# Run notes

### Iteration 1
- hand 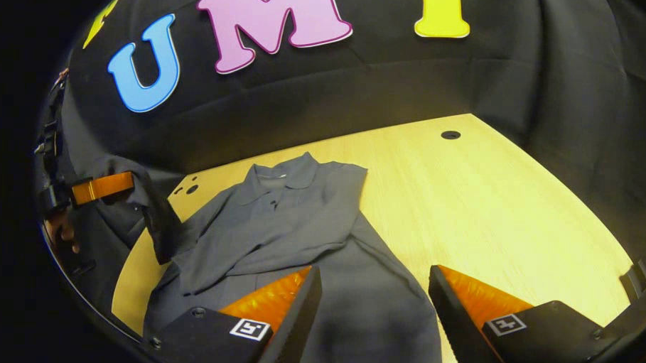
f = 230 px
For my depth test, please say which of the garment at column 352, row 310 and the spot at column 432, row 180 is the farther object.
the spot at column 432, row 180
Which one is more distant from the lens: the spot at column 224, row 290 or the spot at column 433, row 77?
the spot at column 433, row 77
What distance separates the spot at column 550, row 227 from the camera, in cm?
19.4 centimeters
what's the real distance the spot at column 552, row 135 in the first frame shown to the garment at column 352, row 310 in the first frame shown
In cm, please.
76.2 centimeters
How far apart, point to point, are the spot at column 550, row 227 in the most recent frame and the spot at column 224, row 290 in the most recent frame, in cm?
51.1 centimeters

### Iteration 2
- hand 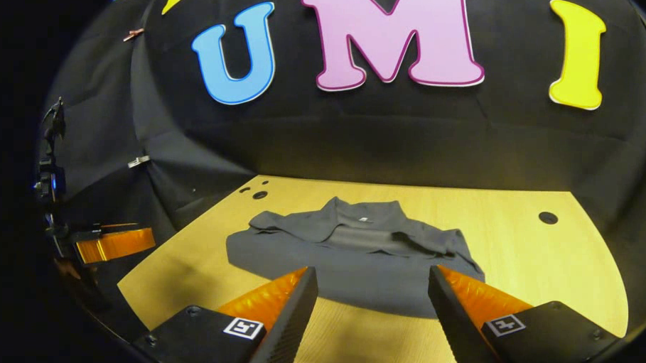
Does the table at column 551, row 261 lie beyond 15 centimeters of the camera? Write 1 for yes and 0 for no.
1
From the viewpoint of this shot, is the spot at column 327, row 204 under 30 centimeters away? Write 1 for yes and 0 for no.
0
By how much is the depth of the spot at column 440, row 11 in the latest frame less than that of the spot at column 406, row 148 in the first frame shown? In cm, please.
25.9 centimeters
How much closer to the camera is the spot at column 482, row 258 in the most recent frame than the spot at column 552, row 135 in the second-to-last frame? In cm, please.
10.2 centimeters

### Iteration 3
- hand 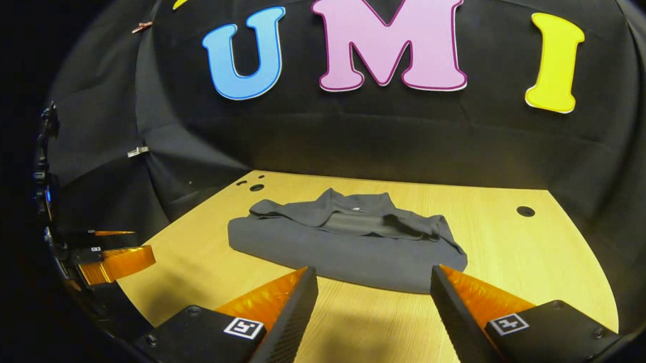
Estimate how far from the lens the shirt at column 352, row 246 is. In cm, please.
43.7 centimeters
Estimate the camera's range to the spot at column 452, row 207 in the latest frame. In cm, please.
49.3 centimeters
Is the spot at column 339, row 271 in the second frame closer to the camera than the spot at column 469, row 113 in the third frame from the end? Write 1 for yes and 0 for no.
1
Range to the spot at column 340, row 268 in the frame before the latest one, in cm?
40.0 centimeters
